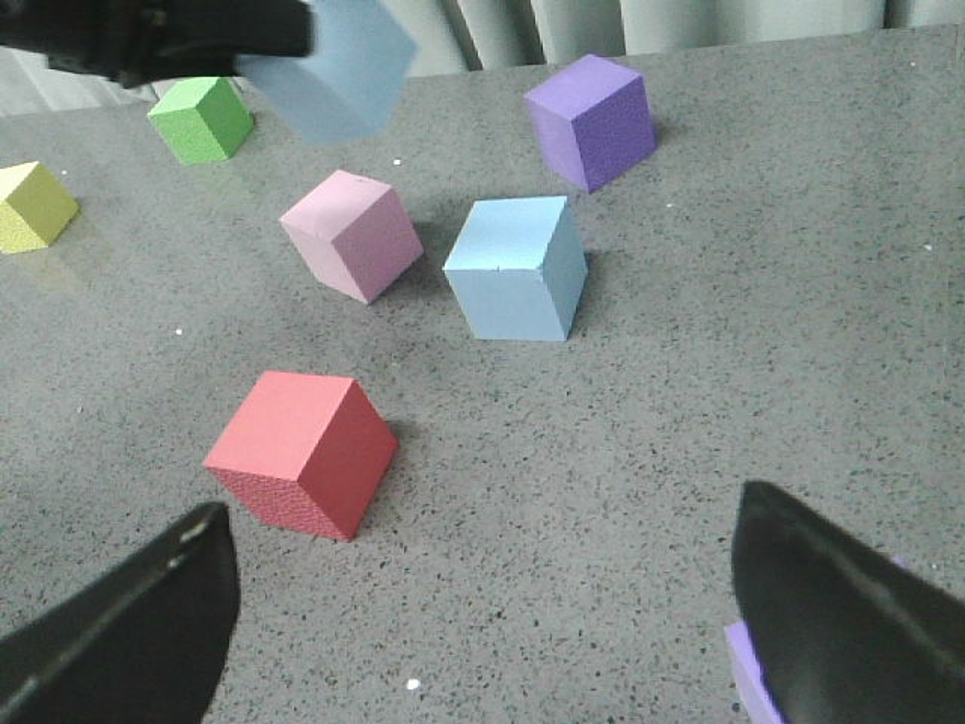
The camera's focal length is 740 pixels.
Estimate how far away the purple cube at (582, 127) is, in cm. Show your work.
True size ~ 8.4 cm
Opposite edges: (541, 152), (644, 90)
Size in pixels = sqrt((644 - 541)**2 + (152 - 90)**2) = 120 px
Depth = focal length * true size / size in pixels = 740 * 8.4 / 120 = 51.8 cm
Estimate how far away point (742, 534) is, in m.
0.112
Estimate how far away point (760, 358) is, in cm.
38.4
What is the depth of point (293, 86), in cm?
37.2
